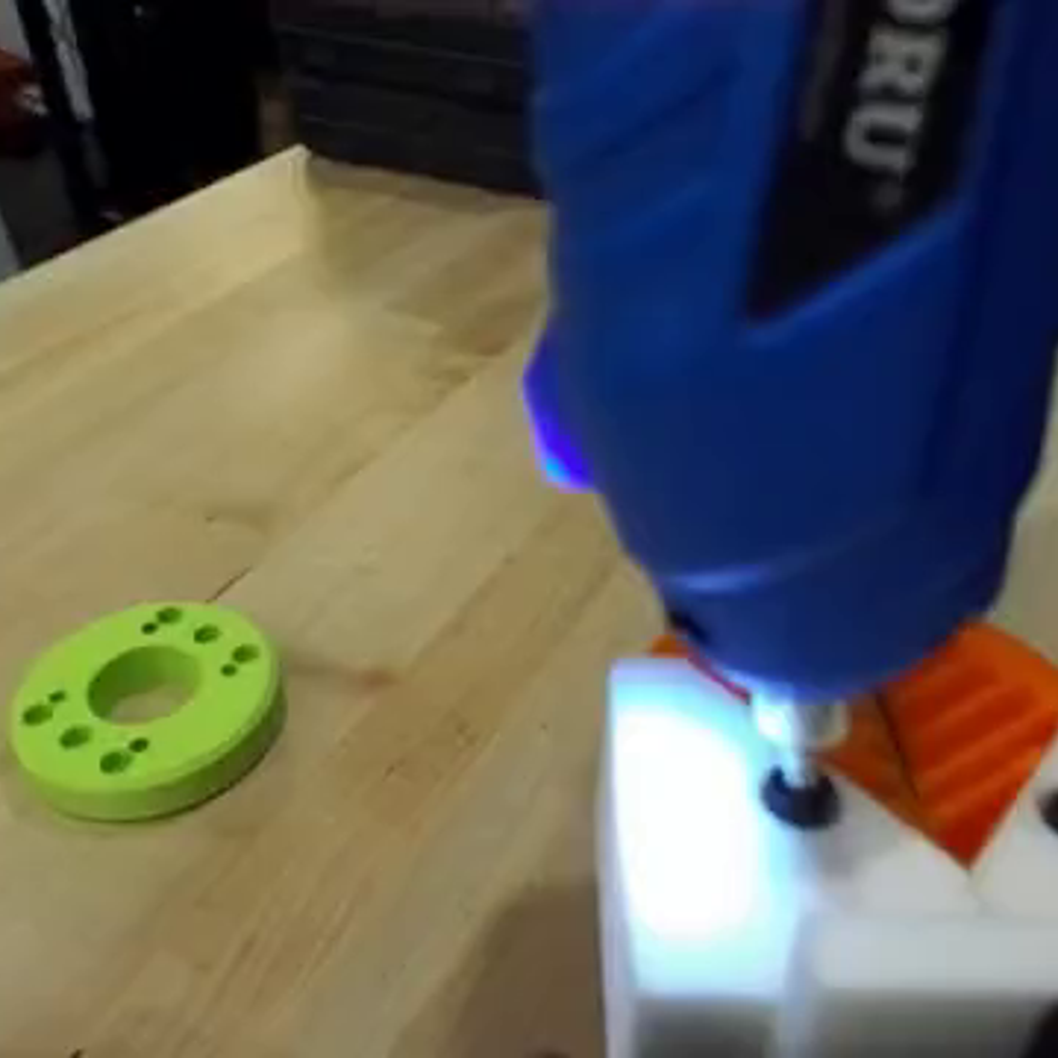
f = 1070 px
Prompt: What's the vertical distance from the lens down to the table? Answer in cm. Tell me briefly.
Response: The camera is 28.9 centimeters above the table.

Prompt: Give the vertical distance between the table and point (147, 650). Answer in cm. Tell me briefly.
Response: Measured up from the table, point (147, 650) is at 1.8 centimeters.

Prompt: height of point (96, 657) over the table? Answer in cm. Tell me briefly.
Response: Relative to the table, the height of point (96, 657) is 2.0 centimeters.

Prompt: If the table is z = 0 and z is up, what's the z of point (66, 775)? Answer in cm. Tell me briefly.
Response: Point (66, 775) is 1.9 centimeters above the table.

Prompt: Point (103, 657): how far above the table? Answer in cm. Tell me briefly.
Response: Relative to the table, the height of point (103, 657) is 2.0 centimeters.

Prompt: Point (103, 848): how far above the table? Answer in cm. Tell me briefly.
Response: Relative to the table, the height of point (103, 848) is 0.0 centimeters.

